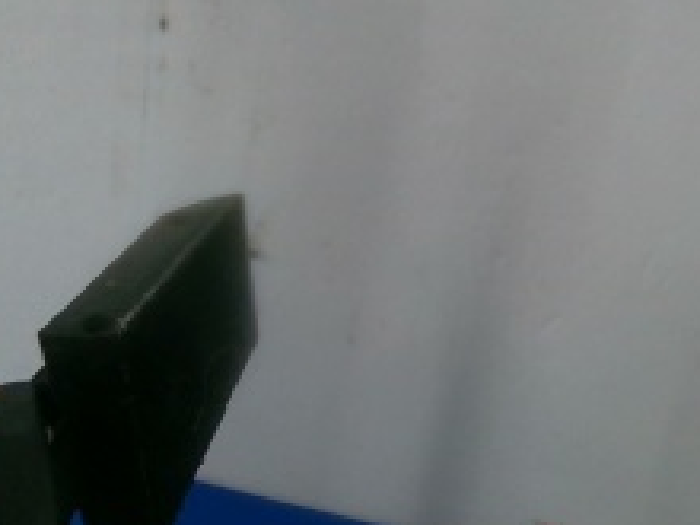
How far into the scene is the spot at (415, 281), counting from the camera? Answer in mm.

Its depth is about 214 mm.

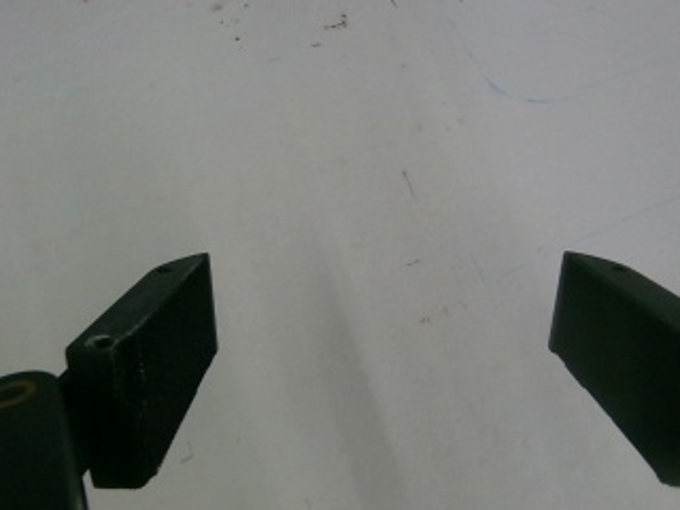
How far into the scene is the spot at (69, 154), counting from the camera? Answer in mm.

Its depth is about 219 mm.

